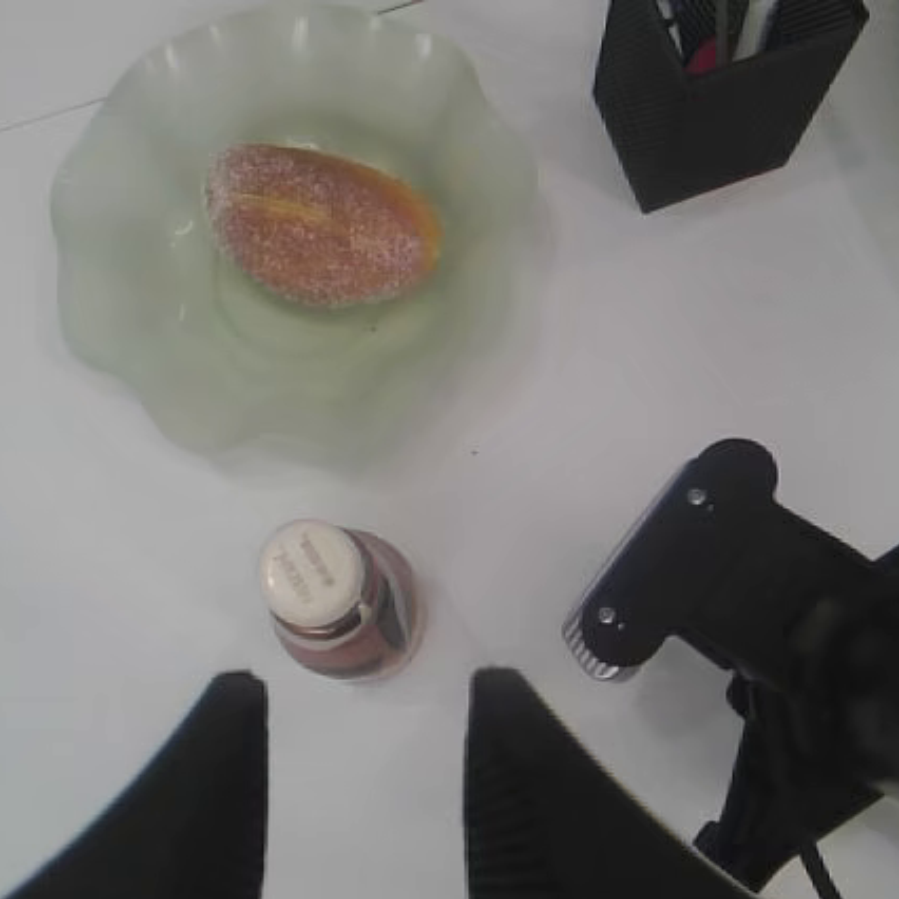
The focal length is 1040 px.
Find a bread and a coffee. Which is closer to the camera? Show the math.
Bread: at (326, 220), depth ~ 44.8 cm
Coffee: at (338, 602), depth ~ 30.9 cm
Compare the depths: 30.9 < 44.8
Closer to the camera: coffee
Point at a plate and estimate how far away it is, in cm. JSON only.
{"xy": [144, 319], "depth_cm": 48.5}
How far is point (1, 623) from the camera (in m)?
0.49
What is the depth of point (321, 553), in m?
0.31
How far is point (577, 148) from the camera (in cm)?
51.1
